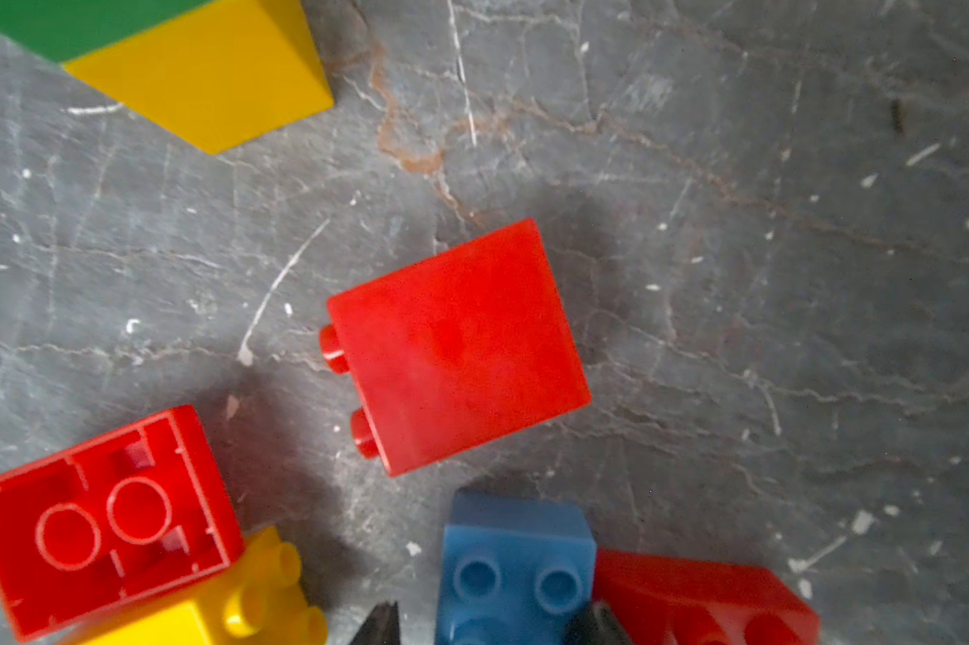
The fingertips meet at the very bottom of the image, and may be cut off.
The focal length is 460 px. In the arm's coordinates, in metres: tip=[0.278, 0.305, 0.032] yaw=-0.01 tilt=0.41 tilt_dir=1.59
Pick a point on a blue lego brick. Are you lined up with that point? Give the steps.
Blue lego brick: at (506, 635)
Spot straight below the gripper: (499, 626)
Gap right in the image ~ 0.002 m
Gap up in the image ~ -0.001 m
Image right, in the arm's axes = (cos(yaw), sin(yaw)) = (cos(-0.01), sin(-0.01)) = (1.000, -0.010)
Image up, in the arm's axes = (-sin(yaw), cos(yaw)) = (0.010, 1.000)
Move = gap right * image right + gap up * image up = 0.002 * (1.000, -0.010) + (-0.001) * (0.010, 1.000) = (0.002, -0.001) m
Target = tip + move = (0.278, 0.305) + (0.002, -0.001) = (0.280, 0.304) m
Length of the move = sqrt(0.002**2 + (-0.001)**2) = 0.002 m
Lined up (within 0.02 m)? 0.002 < 0.02, so yes
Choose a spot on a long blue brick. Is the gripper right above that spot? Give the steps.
Long blue brick: at (504, 563)
Spot straight below the gripper: (499, 626)
Gap right in the image ~ 0.001 m
Gap up in the image ~ 0.012 m
Image right, in the arm's axes = (cos(yaw), sin(yaw)) = (cos(-0.01), sin(-0.01)) = (1.000, -0.010)
Image up, in the arm's axes = (-sin(yaw), cos(yaw)) = (0.010, 1.000)
Move = gap right * image right + gap up * image up = 0.001 * (1.000, -0.010) + 0.012 * (0.010, 1.000) = (0.001, 0.012) m
Target = tip + move = (0.278, 0.305) + (0.001, 0.012) = (0.279, 0.317) m
Length of the move = sqrt(0.001**2 + 0.012**2) = 0.012 m
Lined up (within 0.02 m)? 0.012 < 0.02, so yes
